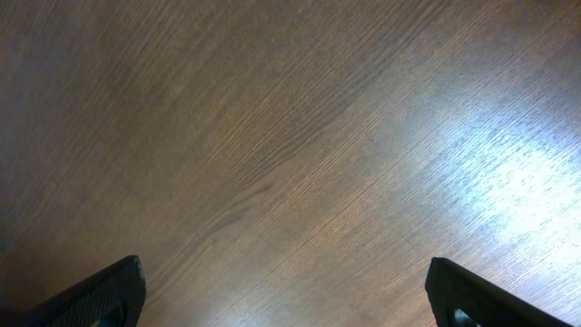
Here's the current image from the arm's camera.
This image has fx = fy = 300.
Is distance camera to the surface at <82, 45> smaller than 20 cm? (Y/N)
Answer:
N.
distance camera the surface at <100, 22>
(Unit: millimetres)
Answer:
Somewhere near 284 mm.
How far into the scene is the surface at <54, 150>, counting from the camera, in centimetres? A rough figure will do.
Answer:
It's about 32 cm away.
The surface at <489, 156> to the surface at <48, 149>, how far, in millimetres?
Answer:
471 mm
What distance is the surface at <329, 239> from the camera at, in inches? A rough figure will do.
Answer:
Close to 13 in.
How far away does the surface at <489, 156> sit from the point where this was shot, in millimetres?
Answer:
Approximately 294 mm.
